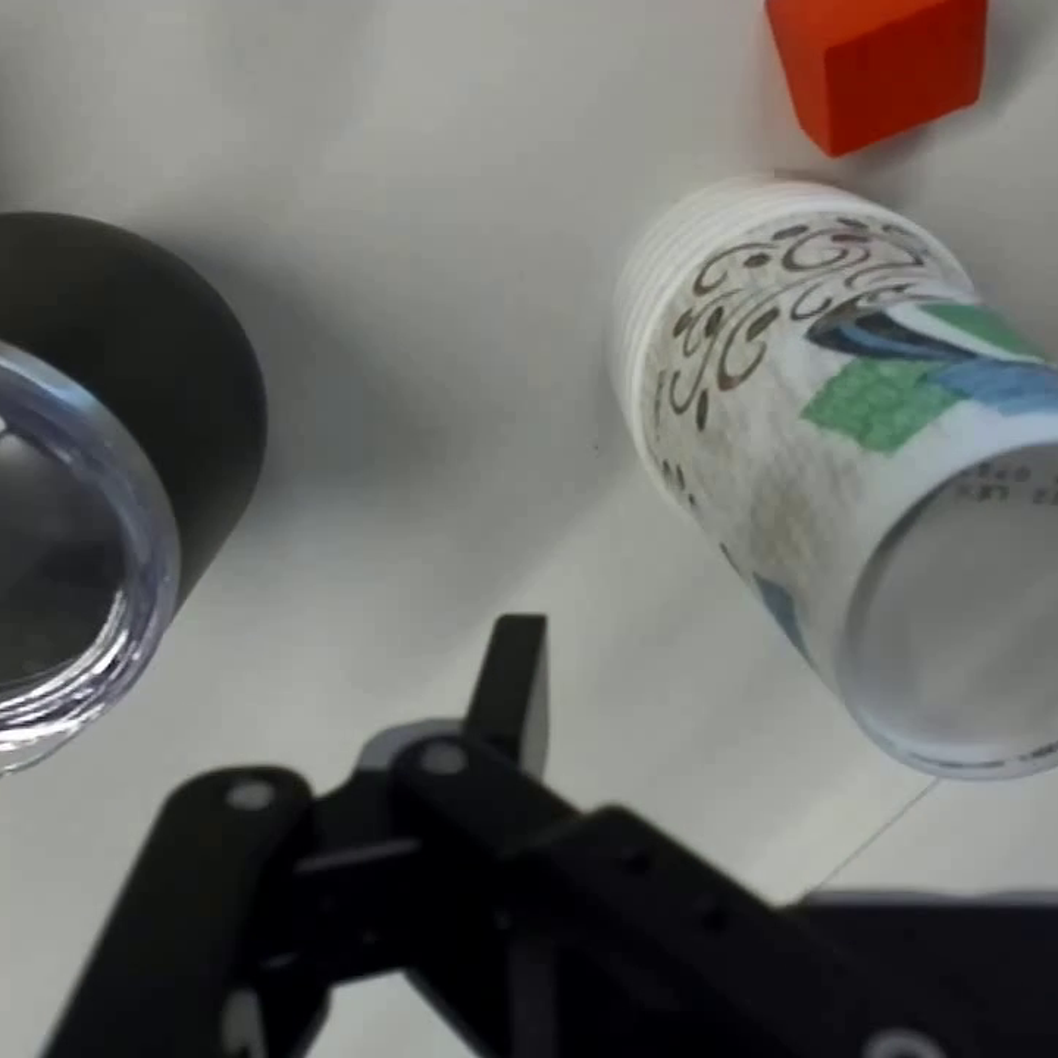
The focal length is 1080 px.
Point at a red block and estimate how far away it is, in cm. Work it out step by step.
Location: (886, 56)
Endpoints: (786, 78), (982, 78)
Size in pixels = 982 - 786 = 196 px
True size ≈ 4.6 cm
Depth = focal length · true size / size in pixels = 1080 · 4.6 / 196 = 25.3 cm
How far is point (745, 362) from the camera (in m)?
0.219
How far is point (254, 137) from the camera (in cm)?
26.5
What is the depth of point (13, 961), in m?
0.363
